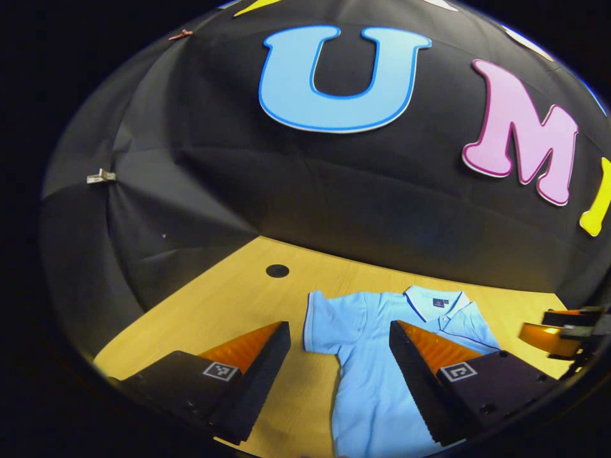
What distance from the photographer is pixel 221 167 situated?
1.410ft

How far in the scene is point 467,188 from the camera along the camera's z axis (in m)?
0.271

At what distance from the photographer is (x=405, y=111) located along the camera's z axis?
253mm

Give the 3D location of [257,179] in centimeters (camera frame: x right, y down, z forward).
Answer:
(-10.7, -12.2, 42.4)

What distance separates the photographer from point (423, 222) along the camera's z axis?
34.3cm

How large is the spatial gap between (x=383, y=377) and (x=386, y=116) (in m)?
0.449

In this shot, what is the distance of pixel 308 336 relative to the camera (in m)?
0.267

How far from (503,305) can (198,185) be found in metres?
0.848

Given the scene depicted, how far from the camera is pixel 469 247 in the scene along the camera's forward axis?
1.065ft

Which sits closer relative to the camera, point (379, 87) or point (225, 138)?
point (379, 87)

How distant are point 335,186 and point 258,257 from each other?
254mm

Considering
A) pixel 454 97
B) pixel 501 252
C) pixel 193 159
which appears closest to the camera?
pixel 454 97

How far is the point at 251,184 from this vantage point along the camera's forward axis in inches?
17.18

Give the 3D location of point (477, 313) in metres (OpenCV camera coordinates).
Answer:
(0.352, 0.208, 0.277)

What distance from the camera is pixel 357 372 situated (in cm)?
20.3

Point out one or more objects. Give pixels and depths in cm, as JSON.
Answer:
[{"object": "light blue polo shirt", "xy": [373, 356], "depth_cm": 23.0}, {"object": "spread sleeve", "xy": [326, 324], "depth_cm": 29.4}, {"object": "wooden table", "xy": [233, 305], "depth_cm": 31.6}]

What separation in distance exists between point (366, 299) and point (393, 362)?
0.506 ft
